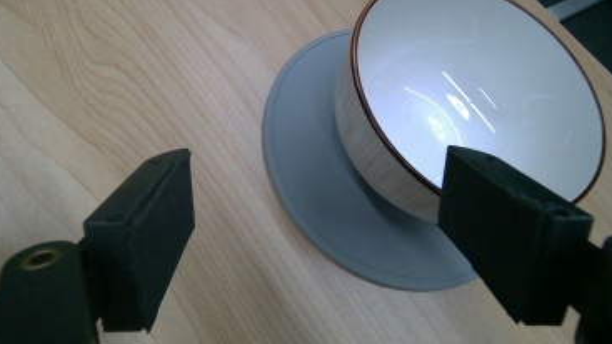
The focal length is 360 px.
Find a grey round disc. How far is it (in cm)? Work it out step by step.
Position in the image: (391, 247)
Opposite edges: (287, 64), (404, 287)
Span in pixels = √((404 - 287)² + (287 - 64)²) = 252 px
Real span ≈ 13.4 cm
Depth = focal length · real span / span in pixels = 360 · 13.4 / 252 = 19.1 cm
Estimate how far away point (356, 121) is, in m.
0.141
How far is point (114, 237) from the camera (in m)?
0.062
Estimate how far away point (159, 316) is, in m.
0.151
